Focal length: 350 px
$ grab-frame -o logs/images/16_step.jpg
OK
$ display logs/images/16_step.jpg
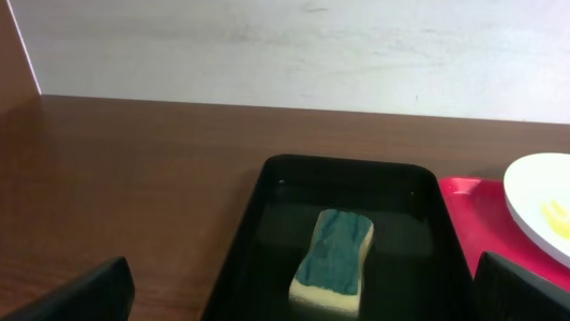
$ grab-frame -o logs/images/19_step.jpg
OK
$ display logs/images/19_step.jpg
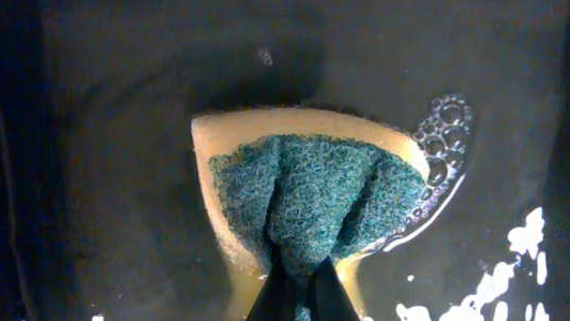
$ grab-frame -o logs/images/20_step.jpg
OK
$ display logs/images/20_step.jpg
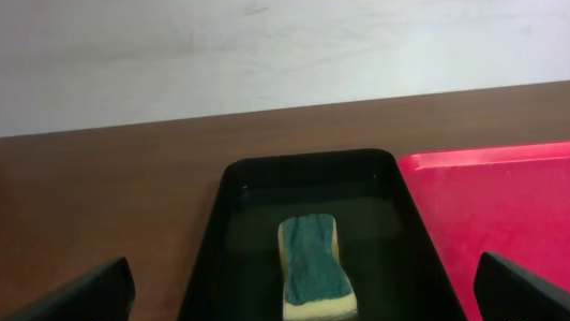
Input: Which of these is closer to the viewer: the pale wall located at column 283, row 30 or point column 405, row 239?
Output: Point column 405, row 239
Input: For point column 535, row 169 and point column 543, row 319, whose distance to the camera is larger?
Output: Point column 535, row 169
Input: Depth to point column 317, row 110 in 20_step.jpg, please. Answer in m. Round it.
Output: 0.61m
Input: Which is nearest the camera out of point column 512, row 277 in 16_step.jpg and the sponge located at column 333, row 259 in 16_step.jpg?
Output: Point column 512, row 277 in 16_step.jpg
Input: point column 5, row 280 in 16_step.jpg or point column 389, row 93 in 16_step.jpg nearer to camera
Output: Point column 5, row 280 in 16_step.jpg
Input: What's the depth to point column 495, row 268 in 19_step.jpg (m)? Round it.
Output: 0.11m
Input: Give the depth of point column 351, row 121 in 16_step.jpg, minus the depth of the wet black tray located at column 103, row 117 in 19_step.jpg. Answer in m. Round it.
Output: 0.49m
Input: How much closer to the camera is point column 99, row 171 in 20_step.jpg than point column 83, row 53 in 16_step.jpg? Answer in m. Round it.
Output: 0.12m
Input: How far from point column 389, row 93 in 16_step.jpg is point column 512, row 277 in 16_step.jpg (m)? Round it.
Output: 0.55m
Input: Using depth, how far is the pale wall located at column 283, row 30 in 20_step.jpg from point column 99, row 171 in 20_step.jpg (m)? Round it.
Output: 0.35m
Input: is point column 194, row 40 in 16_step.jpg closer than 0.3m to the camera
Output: No
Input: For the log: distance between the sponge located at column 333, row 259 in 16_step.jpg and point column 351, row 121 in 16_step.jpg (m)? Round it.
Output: 0.34m
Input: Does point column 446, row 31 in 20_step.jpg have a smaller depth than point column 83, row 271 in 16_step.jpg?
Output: No
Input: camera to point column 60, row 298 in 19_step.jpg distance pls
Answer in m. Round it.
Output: 0.11m
